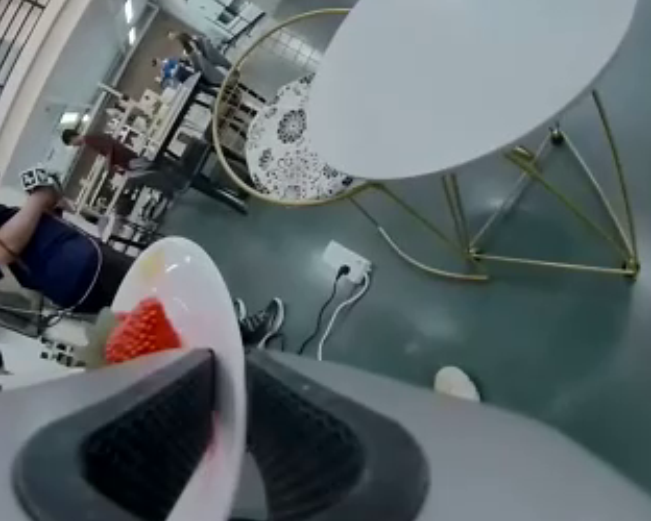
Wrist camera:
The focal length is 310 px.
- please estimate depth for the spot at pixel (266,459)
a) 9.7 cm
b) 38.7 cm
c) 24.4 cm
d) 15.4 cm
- a
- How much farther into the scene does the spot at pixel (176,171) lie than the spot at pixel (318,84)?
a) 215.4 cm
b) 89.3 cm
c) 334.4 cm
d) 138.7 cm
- d
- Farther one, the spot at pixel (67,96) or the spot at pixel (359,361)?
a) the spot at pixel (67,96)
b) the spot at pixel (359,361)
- a
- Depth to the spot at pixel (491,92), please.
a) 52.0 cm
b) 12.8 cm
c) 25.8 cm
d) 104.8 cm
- c
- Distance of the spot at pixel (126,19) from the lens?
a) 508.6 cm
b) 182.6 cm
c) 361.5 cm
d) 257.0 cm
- c
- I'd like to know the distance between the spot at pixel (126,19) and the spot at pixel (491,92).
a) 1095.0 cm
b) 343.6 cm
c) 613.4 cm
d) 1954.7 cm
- c
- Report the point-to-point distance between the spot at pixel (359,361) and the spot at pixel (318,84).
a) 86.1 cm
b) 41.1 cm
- a
